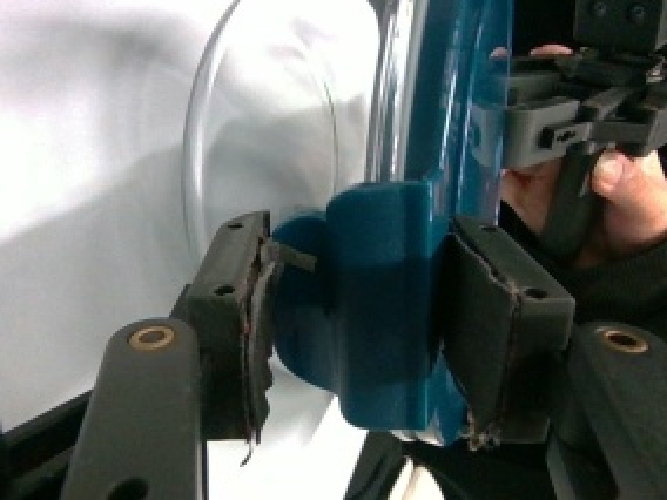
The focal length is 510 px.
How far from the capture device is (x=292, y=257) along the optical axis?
102mm

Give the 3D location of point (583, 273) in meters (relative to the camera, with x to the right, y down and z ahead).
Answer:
(0.145, 0.014, 0.304)

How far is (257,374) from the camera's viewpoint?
8.3 cm

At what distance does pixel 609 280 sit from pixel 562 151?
121mm

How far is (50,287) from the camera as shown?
0.389 ft

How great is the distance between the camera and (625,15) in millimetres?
241

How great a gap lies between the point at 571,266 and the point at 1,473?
30.9cm

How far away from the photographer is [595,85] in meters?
0.25

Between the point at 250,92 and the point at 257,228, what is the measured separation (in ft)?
0.33

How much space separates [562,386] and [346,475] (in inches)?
5.38

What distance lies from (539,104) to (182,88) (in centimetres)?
13.7

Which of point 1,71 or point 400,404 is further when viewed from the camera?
point 1,71

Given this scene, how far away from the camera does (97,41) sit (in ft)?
0.51

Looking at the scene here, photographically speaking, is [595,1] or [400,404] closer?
[400,404]

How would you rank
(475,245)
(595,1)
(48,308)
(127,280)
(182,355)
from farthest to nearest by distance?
1. (595,1)
2. (127,280)
3. (48,308)
4. (475,245)
5. (182,355)

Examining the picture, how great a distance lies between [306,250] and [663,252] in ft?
0.85

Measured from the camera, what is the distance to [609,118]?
215 mm

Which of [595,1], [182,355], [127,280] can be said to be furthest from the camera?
[595,1]

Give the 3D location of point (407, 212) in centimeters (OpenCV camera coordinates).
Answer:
(1.3, -0.7, 9.1)

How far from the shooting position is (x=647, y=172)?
0.26 metres

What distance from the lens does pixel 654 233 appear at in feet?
0.93

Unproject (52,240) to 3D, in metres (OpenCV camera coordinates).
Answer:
(-0.070, -0.002, 0.123)
